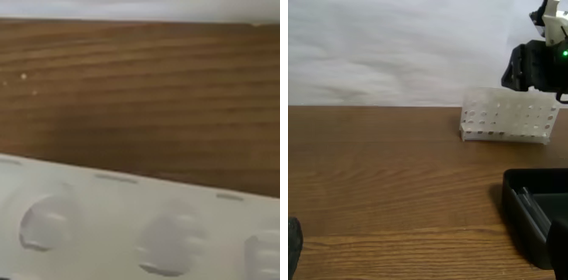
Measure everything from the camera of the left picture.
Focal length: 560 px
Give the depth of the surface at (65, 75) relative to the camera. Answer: about 28.6 centimeters
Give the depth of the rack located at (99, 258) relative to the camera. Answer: about 13.9 centimeters
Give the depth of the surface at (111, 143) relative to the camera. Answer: about 25.9 centimeters
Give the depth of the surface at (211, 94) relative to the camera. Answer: about 26.1 centimeters
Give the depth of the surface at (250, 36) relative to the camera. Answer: about 27.3 centimeters
